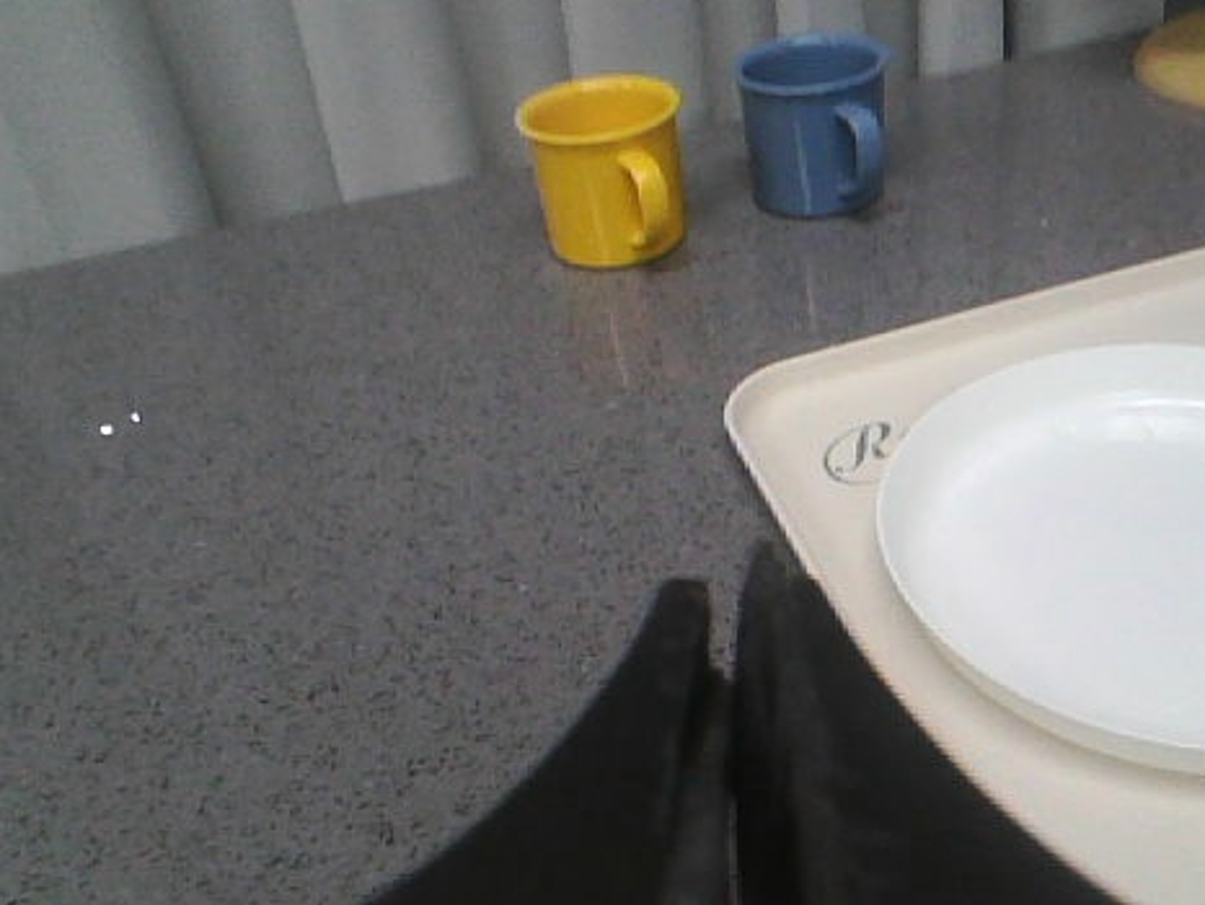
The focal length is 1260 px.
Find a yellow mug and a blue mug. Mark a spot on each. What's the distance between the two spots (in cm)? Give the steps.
Yellow mug: at (598, 133), depth: about 61.9 cm
Blue mug: at (810, 89), depth: about 58.8 cm
Offset in the image plane: about 10.3 cm
Depth offset = 61.9 - 58.8 = 3.1 cm
Total distance = sqrt(offset in the image plane^2 + depth offset^2) = sqrt(10.3^2 + 3.1^2) = 10.8 cm
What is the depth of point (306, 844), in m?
0.34
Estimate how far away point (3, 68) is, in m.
0.62
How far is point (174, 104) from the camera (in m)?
0.66
